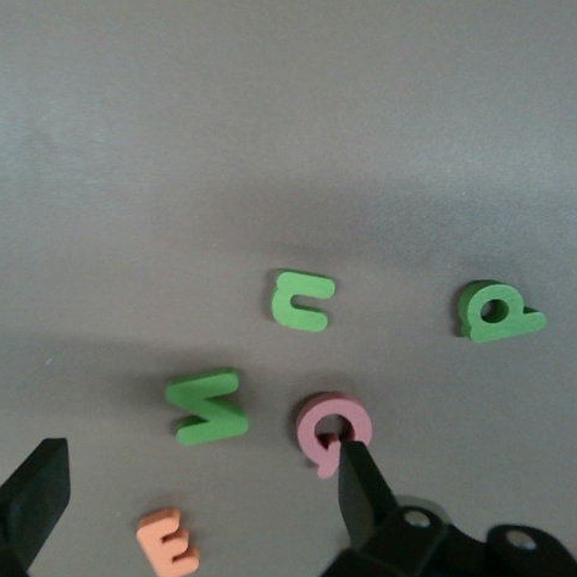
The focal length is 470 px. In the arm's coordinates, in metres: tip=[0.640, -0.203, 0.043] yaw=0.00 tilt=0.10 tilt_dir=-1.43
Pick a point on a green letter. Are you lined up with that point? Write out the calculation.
Green letter: pixel (209, 409)
Going straight down, the gripper lands at: (208, 414)
Error right in the picture ≈ 0.001 m
Error up in the picture ≈ 0.002 m
Picture right, in the arm's axes = (cos(yaw), sin(yaw)) = (cos(0.00), sin(0.00)) = (1.000, 0.000)
Picture up, in the arm's axes = (-sin(yaw), cos(yaw)) = (0.000, 1.000)
Move = error right × picture right + error up × picture up = 0.001 × (1.000, 0.000) + 0.002 × (0.000, 1.000) = (0.001, 0.002) m
Goal = tip + move = (0.640, -0.203) + (0.001, 0.002) = (0.641, -0.201) m
Length of the move = √(0.001² + 0.002²) = 0.002 m
Lined up (within 0.02 m)? 0.002 < 0.02, so yes
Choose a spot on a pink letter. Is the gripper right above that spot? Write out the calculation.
Pink letter: pixel (333, 428)
Going straight down, the gripper lands at: (208, 414)
Error right in the picture ≈ 0.057 m
Error up in the picture ≈ -0.012 m
Picture right, in the arm's axes = (cos(yaw), sin(yaw)) = (cos(0.00), sin(0.00)) = (1.000, 0.000)
Picture up, in the arm's axes = (-sin(yaw), cos(yaw)) = (0.000, 1.000)
Move = error right × picture right + error up × picture up = 0.057 × (1.000, 0.000) + (-0.012) × (0.000, 1.000) = (0.057, -0.012) m
Goal = tip + move = (0.640, -0.203) + (0.057, -0.012) = (0.697, -0.215) m
Length of the move = √(0.057² + (-0.012)²) = 0.058 m
Lined up (within 0.02 m)? 0.058 ≥ 0.02, so no
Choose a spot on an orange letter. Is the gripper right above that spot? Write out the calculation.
Orange letter: pixel (168, 541)
Going straight down, the gripper lands at: (208, 414)
Error right in the picture ≈ -0.020 m
Error up in the picture ≈ -0.065 m
Picture right, in the arm's axes = (cos(yaw), sin(yaw)) = (cos(0.00), sin(0.00)) = (1.000, 0.000)
Picture up, in the arm's axes = (-sin(yaw), cos(yaw)) = (0.000, 1.000)
Move = error right × picture right + error up × picture up = -0.020 × (1.000, 0.000) + (-0.065) × (0.000, 1.000) = (-0.020, -0.065) m
Goal = tip + move = (0.640, -0.203) + (-0.020, -0.065) = (0.620, -0.268) m
Length of the move = √((-0.020)² + (-0.065)²) = 0.068 m
Lined up (within 0.02 m)? 0.068 ≥ 0.02, so no
